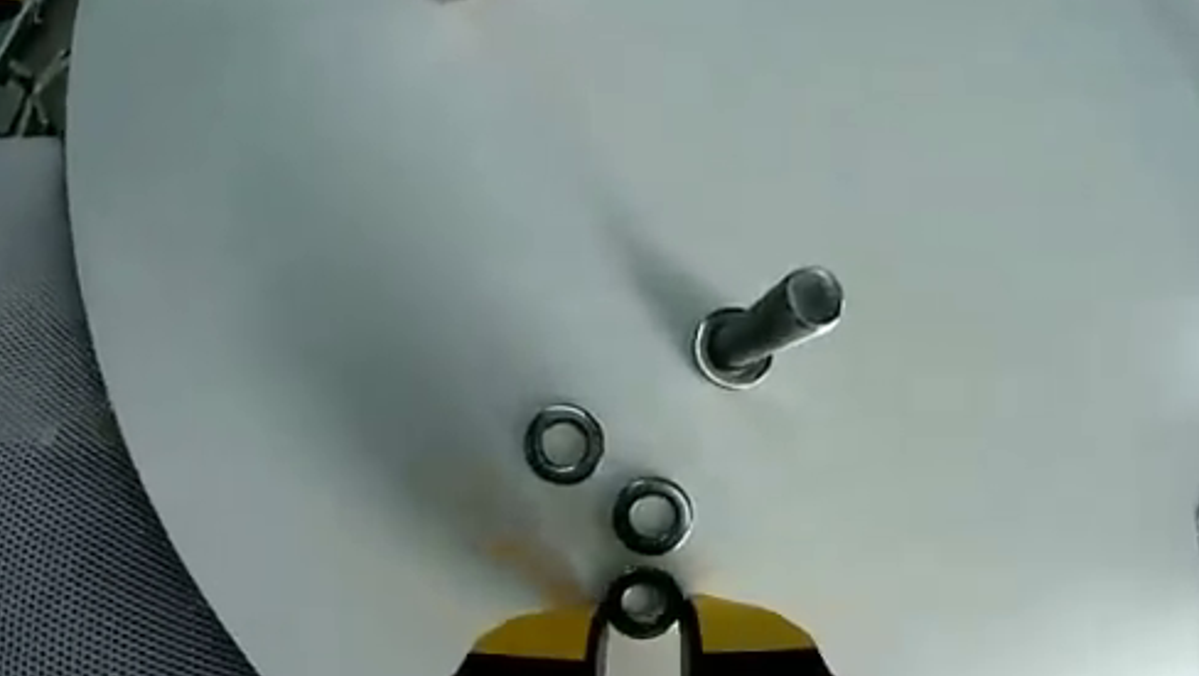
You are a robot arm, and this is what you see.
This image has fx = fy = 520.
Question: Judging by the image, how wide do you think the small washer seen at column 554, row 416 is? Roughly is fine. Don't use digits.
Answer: Two centimetres.

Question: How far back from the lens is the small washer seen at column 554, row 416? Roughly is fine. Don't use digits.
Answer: Thirteen centimetres.

